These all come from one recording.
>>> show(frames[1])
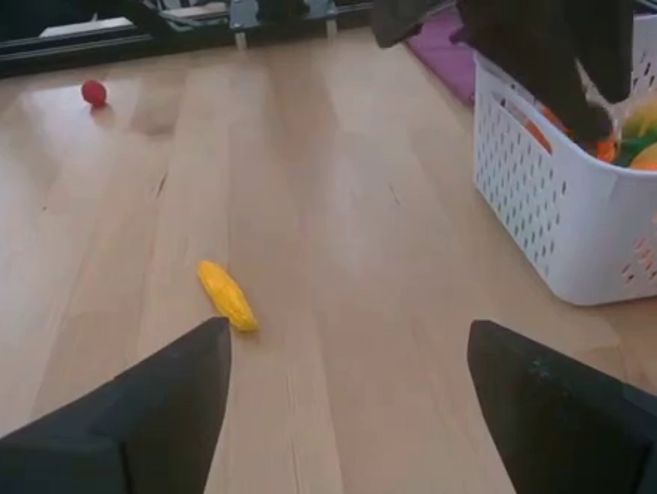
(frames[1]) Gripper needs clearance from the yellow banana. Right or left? right
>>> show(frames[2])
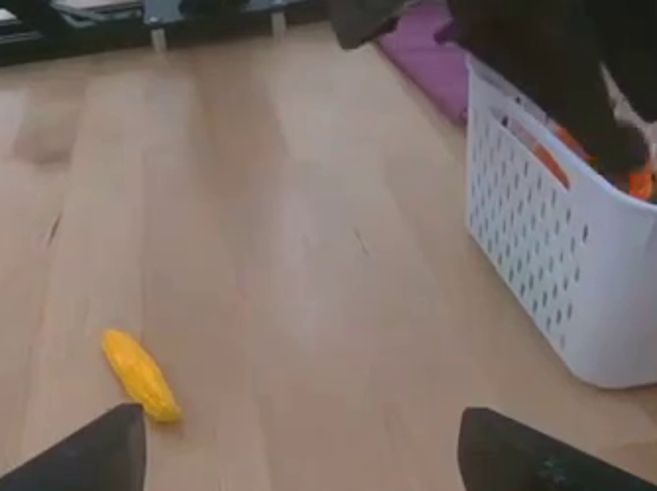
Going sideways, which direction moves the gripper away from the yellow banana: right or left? right
